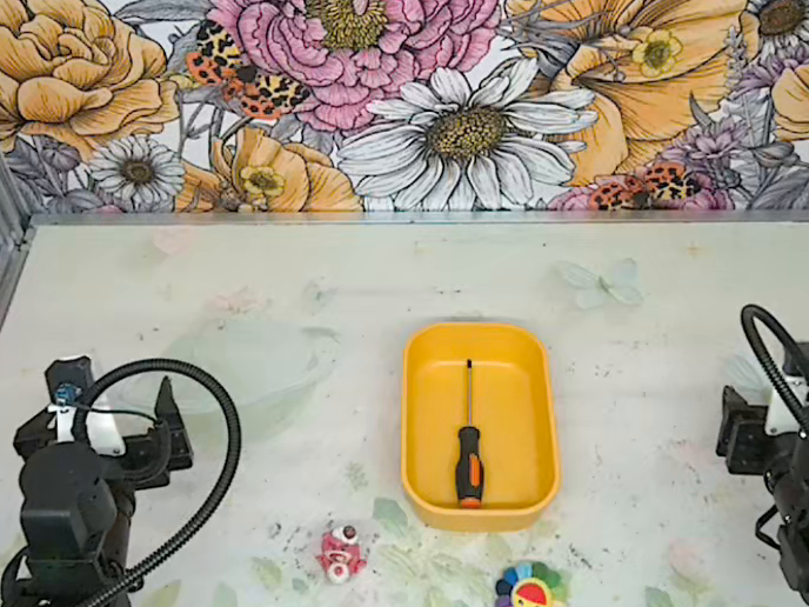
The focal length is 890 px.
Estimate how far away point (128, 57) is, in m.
1.084
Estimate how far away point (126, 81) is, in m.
1.112
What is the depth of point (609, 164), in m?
1.202
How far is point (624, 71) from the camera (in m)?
1.099
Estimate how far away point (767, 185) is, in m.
1.255
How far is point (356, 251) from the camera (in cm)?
121.9
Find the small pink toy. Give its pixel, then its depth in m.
(341, 558), 0.879 m
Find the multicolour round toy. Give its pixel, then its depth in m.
(530, 595), 0.881 m
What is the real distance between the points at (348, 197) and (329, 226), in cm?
5.1
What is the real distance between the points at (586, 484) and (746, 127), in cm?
52.8
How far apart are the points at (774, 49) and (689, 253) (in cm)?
28.1
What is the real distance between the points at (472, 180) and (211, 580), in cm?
62.9
